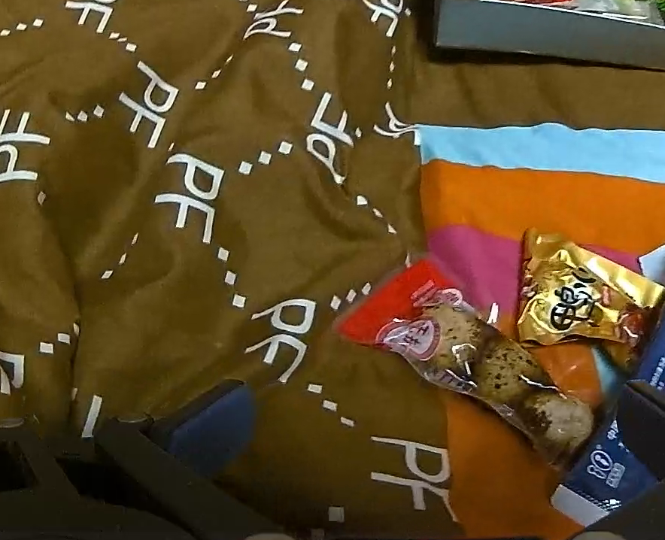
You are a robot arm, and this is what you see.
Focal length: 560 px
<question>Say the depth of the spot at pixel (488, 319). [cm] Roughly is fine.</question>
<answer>22</answer>
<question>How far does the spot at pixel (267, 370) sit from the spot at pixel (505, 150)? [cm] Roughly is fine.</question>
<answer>18</answer>
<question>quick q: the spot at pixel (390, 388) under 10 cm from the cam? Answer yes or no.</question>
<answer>No</answer>
